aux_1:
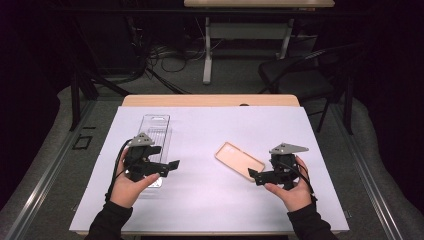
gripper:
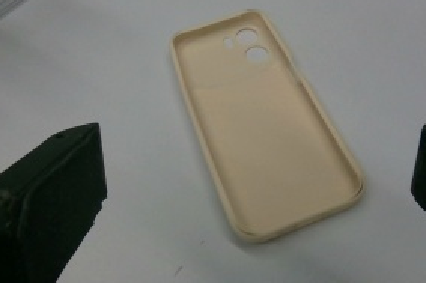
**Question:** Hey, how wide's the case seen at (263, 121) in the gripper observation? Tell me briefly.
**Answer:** About 8.4 centimetres, judging by the image.

